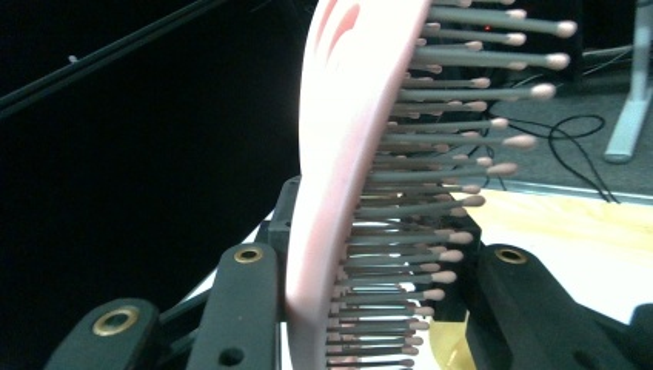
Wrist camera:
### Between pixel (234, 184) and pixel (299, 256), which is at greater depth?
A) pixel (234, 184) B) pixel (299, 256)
A)

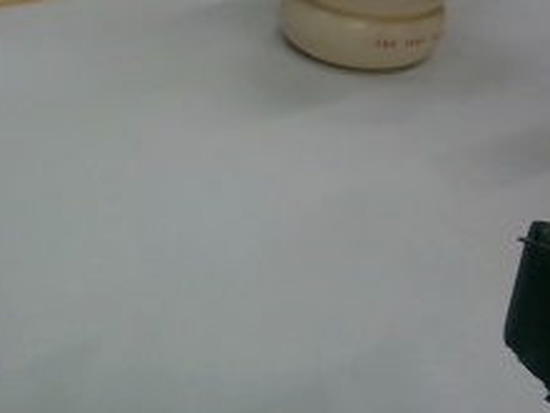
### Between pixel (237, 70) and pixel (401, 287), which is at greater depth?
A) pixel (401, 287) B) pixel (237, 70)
B)

